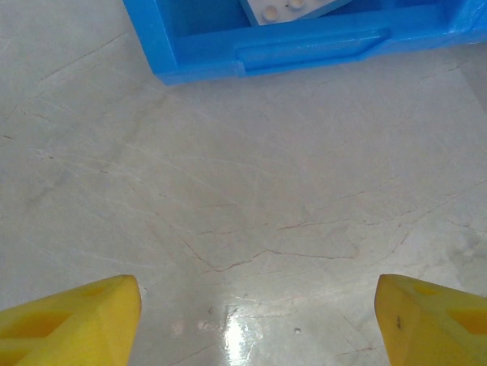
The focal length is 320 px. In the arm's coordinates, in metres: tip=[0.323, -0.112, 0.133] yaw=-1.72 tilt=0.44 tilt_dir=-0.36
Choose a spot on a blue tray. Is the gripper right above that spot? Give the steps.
Blue tray: pixel (232, 47)
Going straight down, the gripper lands at: (239, 221)
Gap right in the picture ≈ -0.004 m
Gap up in the picture ≈ 0.090 m
Picture right, in the arm's axes = (cos(yaw), sin(yaw)) = (cos(-1.72), sin(-1.72)) = (-0.149, -0.989)
Picture up, in the arm's axes = (-sin(yaw), cos(yaw)) = (0.989, -0.149)
Move = gap right · picture right + gap up · picture up = -0.004 · (-0.149, -0.989) + 0.090 · (0.989, -0.149) = (0.090, -0.009) m
Goal = tip + move = (0.323, -0.112) + (0.090, -0.009) = (0.413, -0.121) m
Distance to move = √(0.090² + (-0.009)²) = 0.090 m
Lined up (within 0.02 m)? 0.090 ≥ 0.02, so no
